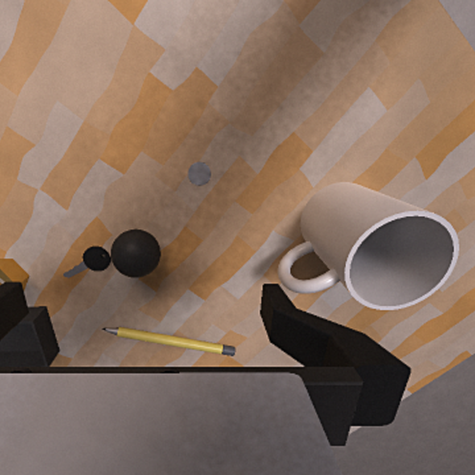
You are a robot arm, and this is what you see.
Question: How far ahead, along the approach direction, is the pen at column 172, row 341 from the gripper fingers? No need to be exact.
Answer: 0.14m along the approach axis.

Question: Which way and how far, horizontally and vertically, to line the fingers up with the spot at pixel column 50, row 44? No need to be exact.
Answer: Adjust 0.08m to the left and 0.13m up.

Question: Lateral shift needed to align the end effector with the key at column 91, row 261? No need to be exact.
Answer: Close to 0.08m to the left.

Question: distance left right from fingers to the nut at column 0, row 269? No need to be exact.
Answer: Close to 0.16m to the left.

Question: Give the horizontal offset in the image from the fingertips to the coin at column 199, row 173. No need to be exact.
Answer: Best guess: 0.02m to the right.

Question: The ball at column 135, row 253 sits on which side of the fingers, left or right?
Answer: Going by the photo, left.

